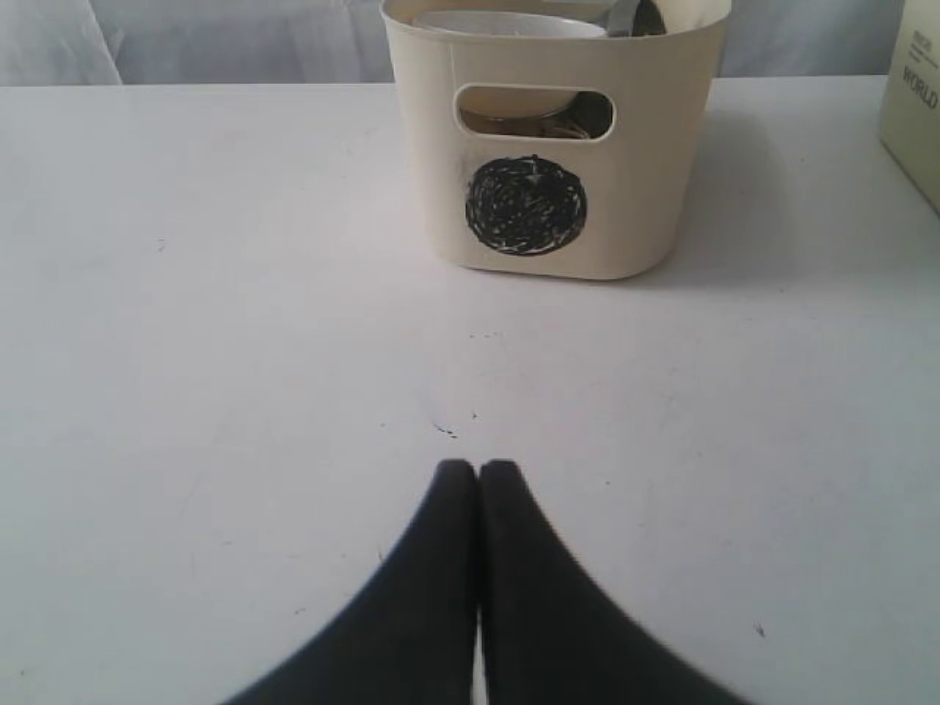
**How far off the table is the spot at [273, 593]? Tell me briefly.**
It's 0 mm up.

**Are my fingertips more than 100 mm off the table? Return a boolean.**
True

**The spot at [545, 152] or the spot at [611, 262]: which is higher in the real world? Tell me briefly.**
The spot at [545, 152] is higher.

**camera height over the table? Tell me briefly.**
The camera is at 247 mm.

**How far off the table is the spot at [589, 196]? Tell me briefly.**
It's 61 mm up.

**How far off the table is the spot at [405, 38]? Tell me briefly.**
Its height is 139 mm.

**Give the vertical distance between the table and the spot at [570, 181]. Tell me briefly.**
Its height is 69 mm.

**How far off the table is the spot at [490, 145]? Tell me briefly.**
It's 87 mm up.

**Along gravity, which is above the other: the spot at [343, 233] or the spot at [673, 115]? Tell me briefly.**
It's the spot at [673, 115].

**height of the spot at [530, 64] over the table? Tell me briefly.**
It's 131 mm up.

